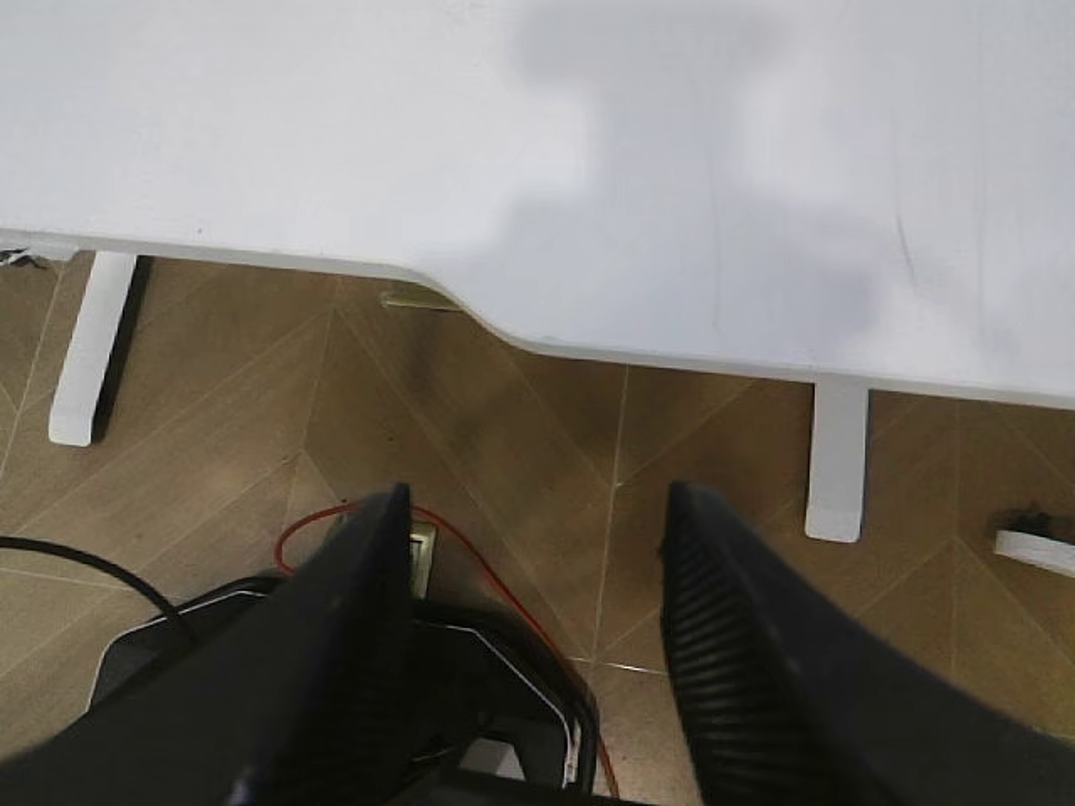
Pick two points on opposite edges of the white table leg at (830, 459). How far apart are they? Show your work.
True size: about 6.2 cm
Edges: (811, 458), (863, 462)
Size in the image = sqrt((863 - 811)^2 + (462 - 458)^2) = 52 px
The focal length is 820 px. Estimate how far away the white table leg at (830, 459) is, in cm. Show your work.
Distance from the camera = focal length * true size / size in the image = 820 * 6.2 / 52 = 97.8 cm
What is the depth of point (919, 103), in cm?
31.9
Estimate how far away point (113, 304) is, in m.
1.191
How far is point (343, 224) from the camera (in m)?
0.326
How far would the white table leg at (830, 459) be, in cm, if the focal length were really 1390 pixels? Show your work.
Distance from the camera = focal length * true size / size in the image = 1390 * 6.2 / 52 = 165.7 cm
